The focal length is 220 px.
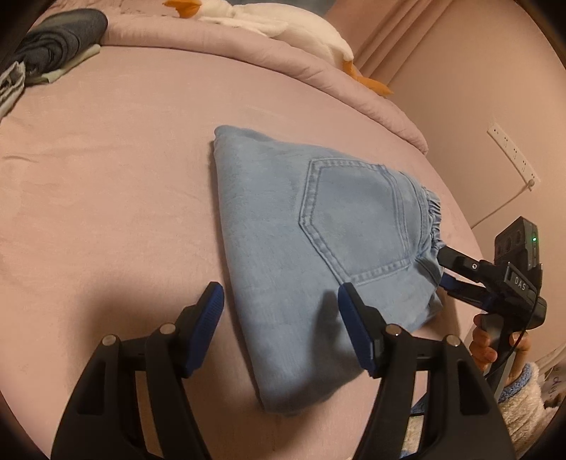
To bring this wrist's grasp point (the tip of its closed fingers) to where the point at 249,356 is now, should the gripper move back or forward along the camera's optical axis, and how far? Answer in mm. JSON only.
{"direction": "back", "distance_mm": 33}

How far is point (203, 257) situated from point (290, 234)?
54mm

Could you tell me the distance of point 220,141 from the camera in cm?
15.0

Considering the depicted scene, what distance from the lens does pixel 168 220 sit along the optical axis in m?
0.123

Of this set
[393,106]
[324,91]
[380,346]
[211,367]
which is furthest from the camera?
[393,106]

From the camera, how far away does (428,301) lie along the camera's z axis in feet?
0.506

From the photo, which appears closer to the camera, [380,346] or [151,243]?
[380,346]

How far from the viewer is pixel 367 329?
75 millimetres

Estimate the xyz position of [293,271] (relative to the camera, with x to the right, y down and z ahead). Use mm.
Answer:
(5, 23, 120)

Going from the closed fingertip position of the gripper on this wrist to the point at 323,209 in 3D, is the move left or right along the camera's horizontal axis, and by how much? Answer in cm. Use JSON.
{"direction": "right", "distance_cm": 2.7}

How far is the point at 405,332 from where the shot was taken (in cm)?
6.9

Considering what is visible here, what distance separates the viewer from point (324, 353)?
0.331ft

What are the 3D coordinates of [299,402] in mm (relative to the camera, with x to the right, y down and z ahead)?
(7, 83, 82)

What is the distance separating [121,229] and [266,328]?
0.101 meters

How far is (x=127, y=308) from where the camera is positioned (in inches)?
3.29

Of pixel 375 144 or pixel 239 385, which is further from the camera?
pixel 375 144

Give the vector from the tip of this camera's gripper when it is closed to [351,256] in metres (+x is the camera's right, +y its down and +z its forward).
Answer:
(0.045, -0.018, 0.011)

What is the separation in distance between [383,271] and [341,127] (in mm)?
324

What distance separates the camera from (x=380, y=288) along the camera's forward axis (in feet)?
0.462

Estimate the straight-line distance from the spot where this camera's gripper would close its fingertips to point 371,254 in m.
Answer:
0.069

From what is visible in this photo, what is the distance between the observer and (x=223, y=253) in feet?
0.426

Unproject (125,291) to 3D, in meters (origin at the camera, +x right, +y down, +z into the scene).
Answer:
(-0.083, 0.031, 0.088)

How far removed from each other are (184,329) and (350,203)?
134 millimetres

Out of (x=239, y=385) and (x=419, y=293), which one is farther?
(x=419, y=293)

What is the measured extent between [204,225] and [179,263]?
32 mm

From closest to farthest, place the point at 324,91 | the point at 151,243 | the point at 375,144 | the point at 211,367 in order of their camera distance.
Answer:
1. the point at 211,367
2. the point at 151,243
3. the point at 375,144
4. the point at 324,91

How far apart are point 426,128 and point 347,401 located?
146.2 cm
